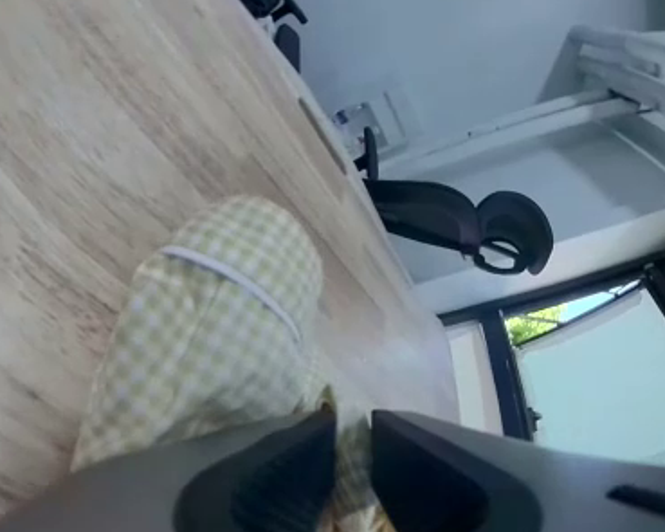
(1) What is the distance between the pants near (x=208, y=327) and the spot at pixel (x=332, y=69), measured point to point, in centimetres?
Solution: 167
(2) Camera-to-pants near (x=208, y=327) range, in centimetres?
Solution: 9
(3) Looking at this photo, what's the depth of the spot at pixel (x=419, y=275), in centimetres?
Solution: 108
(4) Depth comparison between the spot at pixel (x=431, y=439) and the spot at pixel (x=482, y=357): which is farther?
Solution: spot at pixel (x=482, y=357)
